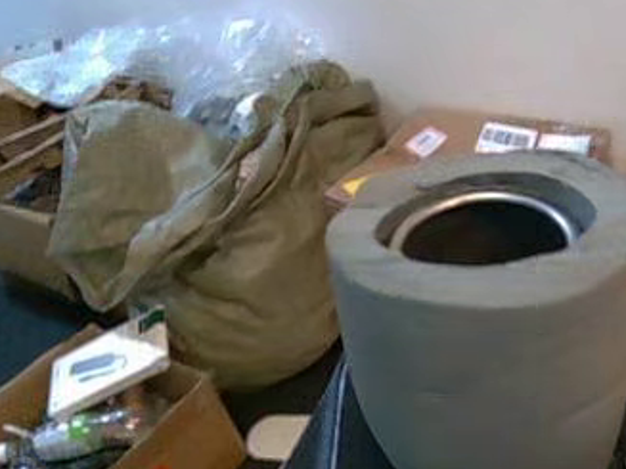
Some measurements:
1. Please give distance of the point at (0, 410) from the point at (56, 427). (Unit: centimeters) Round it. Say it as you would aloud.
Eleven centimetres.
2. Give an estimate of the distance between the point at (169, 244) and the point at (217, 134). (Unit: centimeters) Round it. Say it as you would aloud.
Twenty-four centimetres.
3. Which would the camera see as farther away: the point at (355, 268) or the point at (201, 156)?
The point at (201, 156).
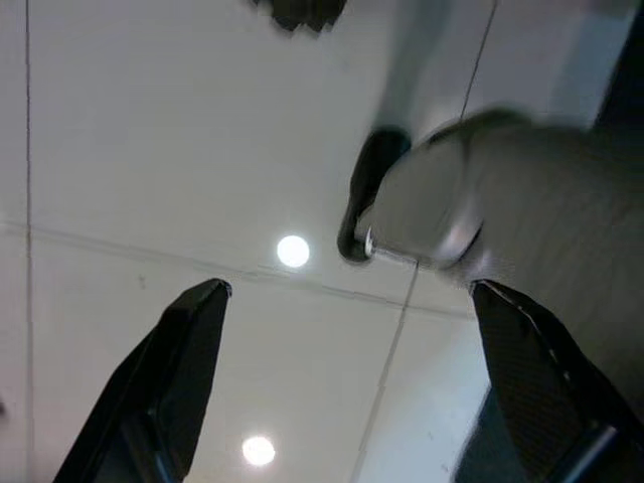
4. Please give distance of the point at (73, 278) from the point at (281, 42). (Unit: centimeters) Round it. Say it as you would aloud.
Forty-three centimetres.
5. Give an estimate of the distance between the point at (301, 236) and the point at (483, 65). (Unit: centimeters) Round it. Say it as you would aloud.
Thirty-three centimetres.
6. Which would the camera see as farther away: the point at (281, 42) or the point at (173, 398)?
The point at (281, 42).
